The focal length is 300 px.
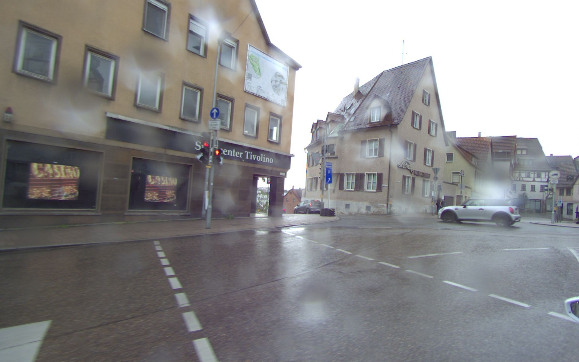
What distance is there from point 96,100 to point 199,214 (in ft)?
19.3

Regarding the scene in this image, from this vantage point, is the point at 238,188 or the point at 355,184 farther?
the point at 355,184

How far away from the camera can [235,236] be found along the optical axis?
1544cm

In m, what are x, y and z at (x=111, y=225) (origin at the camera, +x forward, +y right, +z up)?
(11.03, -6.71, -1.49)

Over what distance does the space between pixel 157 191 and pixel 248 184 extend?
4.77 metres

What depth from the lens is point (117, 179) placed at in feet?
37.0

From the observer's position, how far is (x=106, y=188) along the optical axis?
11.0 metres

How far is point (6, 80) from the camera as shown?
29.2 ft

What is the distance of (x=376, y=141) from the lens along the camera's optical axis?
28.4m

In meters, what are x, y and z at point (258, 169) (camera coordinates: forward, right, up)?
(16.57, -1.86, 0.75)

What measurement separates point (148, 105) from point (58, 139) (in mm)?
3334

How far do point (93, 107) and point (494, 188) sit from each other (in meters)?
60.2

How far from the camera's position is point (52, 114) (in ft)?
31.8

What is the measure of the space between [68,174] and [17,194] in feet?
4.77

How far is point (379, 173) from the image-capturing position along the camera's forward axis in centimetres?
2801

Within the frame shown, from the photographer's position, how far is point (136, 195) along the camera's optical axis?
11761 mm

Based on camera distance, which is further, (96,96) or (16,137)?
(96,96)

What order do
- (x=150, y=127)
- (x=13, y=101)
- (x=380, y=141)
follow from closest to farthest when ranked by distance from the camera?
(x=13, y=101)
(x=150, y=127)
(x=380, y=141)

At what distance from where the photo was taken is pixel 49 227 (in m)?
9.66

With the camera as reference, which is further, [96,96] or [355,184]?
[355,184]

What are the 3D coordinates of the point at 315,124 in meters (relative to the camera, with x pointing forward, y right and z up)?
(40.18, 3.26, 7.61)

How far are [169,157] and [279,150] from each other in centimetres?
656

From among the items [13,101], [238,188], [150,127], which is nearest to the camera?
[13,101]
